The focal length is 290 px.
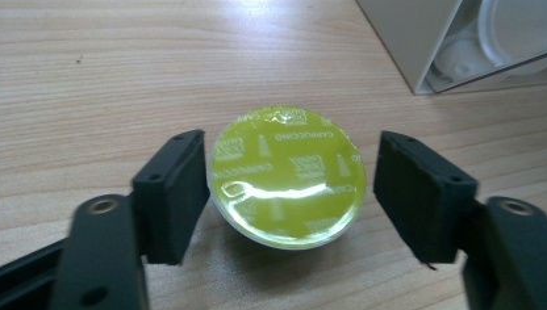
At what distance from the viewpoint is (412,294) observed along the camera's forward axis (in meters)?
0.114

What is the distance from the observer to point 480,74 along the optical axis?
143 millimetres

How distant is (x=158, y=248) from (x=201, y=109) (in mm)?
93

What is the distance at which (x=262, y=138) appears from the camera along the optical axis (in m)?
0.100

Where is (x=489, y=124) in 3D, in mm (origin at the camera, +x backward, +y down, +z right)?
(-167, -18, 128)

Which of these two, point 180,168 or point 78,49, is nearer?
point 180,168

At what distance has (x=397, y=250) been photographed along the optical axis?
123 mm

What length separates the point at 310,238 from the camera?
8.5 cm

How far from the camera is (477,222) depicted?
66 millimetres

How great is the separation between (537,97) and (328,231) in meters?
0.193

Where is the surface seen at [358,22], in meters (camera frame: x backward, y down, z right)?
(-0.206, -0.096, 0.062)

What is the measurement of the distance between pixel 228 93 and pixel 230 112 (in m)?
0.013

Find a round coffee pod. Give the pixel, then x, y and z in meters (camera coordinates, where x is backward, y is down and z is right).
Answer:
(287, 184), at (-0.092, 0.010, 0.004)

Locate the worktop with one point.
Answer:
[92, 68]

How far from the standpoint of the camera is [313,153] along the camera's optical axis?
100 mm

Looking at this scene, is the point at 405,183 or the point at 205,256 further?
the point at 205,256

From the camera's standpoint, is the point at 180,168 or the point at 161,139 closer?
the point at 180,168

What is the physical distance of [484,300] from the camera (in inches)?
2.37

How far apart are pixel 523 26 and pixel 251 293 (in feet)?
0.509
